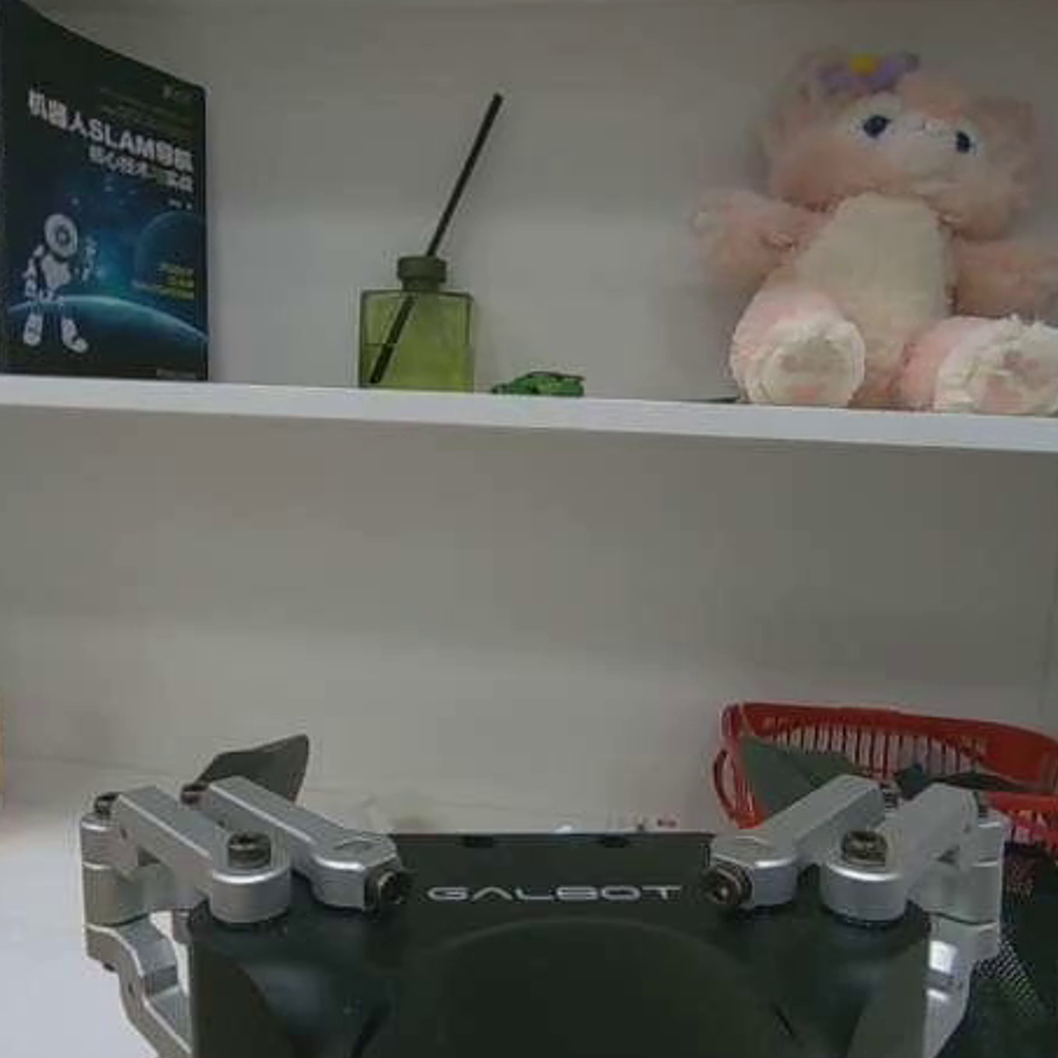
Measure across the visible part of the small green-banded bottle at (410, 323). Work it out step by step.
Actual span ≈ 8.8 cm
Endpoints: (360, 323), (470, 323)
Span in pixels = 470 - 360 = 110 px
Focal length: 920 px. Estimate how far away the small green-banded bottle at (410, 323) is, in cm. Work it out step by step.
Distance = focal length × actual span / span in pixels = 920 × 8.8 / 110 = 73.6 cm
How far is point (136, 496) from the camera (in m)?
0.82
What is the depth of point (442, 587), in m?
0.79
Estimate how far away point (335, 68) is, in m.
0.75
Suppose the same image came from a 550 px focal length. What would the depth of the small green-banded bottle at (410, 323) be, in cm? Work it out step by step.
Distance = focal length × actual span / span in pixels = 550 × 8.8 / 110 = 44.0 cm
